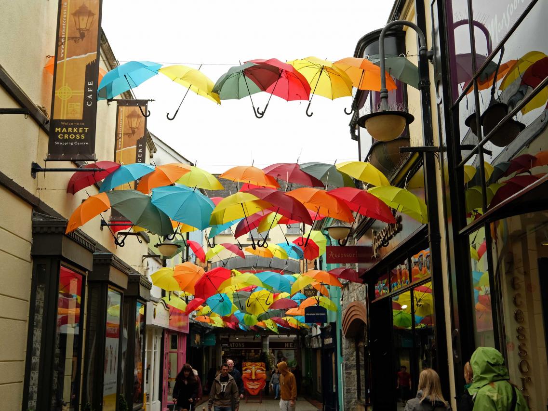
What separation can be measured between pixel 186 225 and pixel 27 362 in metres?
4.34

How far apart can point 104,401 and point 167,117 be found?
5109 mm

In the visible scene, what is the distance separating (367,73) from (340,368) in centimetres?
1300

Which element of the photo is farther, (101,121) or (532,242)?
(101,121)

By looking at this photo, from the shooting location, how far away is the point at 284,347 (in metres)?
43.9

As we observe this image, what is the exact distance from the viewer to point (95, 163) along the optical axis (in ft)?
30.3

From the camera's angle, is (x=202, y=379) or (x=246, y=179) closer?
(x=246, y=179)

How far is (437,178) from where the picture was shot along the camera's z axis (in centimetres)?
818

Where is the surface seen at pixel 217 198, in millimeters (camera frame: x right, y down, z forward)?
(-1105, -131, 11882)

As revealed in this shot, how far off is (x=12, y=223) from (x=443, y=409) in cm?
524

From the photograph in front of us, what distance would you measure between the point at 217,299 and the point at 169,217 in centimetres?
960

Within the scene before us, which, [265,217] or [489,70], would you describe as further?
[265,217]

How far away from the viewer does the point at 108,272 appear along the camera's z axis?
10.4m

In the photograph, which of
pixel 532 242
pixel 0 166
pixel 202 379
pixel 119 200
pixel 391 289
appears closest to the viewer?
pixel 532 242

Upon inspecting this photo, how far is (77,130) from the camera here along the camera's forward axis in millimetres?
8023

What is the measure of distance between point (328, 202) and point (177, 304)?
12752mm

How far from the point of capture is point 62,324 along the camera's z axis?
27.1ft

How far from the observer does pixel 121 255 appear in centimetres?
1417

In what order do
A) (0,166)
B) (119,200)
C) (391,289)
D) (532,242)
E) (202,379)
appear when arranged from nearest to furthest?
(532,242), (0,166), (119,200), (391,289), (202,379)

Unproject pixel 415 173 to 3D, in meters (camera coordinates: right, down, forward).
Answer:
(2.09, -0.48, 9.05)

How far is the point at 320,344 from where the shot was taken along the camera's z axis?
1031 inches

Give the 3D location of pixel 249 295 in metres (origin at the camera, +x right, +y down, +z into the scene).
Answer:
(-0.79, 2.93, 19.94)

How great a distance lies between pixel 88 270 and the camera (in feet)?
29.3
